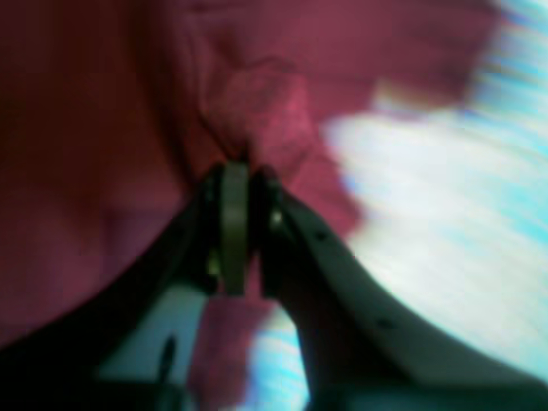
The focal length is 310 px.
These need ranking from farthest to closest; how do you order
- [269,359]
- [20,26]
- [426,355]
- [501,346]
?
[501,346], [269,359], [20,26], [426,355]

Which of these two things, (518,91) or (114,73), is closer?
(114,73)

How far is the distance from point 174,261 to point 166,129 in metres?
0.11

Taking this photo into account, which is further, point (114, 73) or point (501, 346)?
point (501, 346)

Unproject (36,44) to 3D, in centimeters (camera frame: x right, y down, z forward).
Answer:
(-11.1, -7.5, 13.5)

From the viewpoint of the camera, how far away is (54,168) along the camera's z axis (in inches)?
5.83

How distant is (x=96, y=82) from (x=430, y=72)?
0.21 metres

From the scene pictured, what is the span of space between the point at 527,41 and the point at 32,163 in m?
0.33

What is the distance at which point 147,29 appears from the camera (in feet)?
0.49

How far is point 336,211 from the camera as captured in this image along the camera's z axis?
0.704 feet

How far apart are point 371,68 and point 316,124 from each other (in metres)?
0.05

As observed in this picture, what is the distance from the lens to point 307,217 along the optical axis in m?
0.09

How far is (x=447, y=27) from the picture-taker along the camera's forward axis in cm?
22.0

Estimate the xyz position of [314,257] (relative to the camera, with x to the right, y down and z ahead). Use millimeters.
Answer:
(9, 12, 74)

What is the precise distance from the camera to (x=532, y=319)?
33.4 cm

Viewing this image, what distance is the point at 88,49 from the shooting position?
0.470ft

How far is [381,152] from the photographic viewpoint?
8.81 inches
